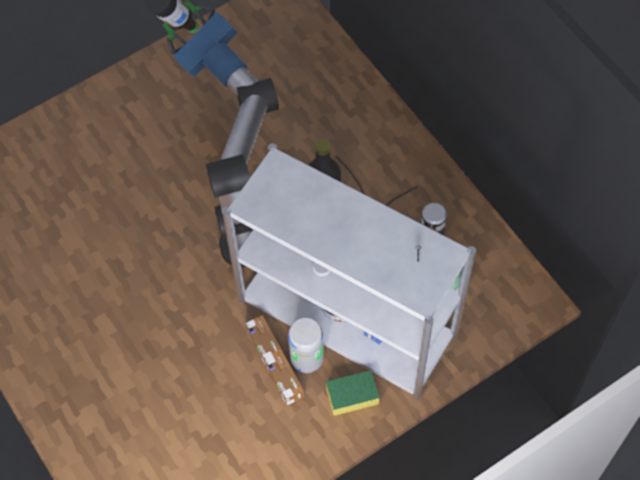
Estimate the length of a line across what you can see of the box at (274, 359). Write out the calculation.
Physical size ≈ 19.8 cm
Edge pixels: (253, 320), (296, 399)
Apparent size = sqrt((296 - 253)^2 + (399 - 320)^2) = 90 px
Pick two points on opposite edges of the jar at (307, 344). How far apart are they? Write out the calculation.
Physical size ≈ 6.8 cm
Edge pixels: (289, 346), (322, 344)
Apparent size = sqrt((322 - 289)^2 + (346 - 344)^2) = 33 px
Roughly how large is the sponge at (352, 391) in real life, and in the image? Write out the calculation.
Physical size ≈ 9.9 cm
Edge pixels: (329, 398), (375, 386)
Apparent size = sqrt((375 - 329)^2 + (398 - 386)^2) = 48 px
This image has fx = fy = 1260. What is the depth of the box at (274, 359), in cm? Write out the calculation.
Depth = focal length * physical size / apparent size = 1260 * 19.8 / 90 = 277.2 cm
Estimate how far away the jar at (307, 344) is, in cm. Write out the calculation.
Depth = focal length * physical size / apparent size = 1260 * 6.8 / 33 = 259.6 cm
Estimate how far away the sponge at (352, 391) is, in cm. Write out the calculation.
Depth = focal length * physical size / apparent size = 1260 * 9.9 / 48 = 259.9 cm
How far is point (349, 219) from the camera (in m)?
2.403
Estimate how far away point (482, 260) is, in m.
2.819
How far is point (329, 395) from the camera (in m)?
2.643
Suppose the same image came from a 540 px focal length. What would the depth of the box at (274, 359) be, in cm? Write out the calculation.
Depth = focal length * physical size / apparent size = 540 * 19.8 / 90 = 118.8 cm
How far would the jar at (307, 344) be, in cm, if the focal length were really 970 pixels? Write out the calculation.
Depth = focal length * physical size / apparent size = 970 * 6.8 / 33 = 199.9 cm
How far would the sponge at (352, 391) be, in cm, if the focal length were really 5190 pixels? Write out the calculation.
Depth = focal length * physical size / apparent size = 5190 * 9.9 / 48 = 1070.4 cm
